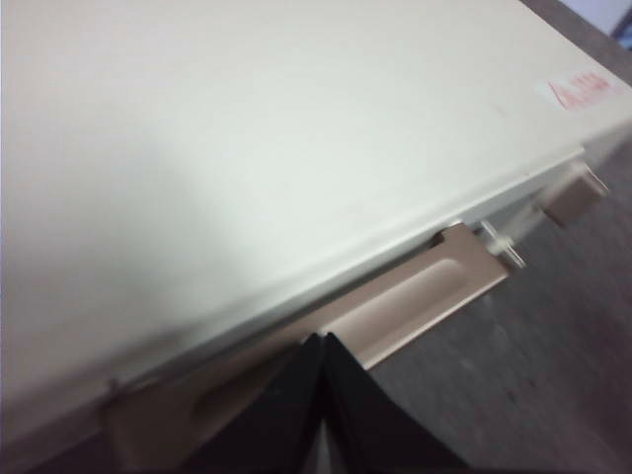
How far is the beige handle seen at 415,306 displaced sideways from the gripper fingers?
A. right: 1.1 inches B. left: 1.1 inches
A
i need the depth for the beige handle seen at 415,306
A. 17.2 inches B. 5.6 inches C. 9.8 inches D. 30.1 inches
B
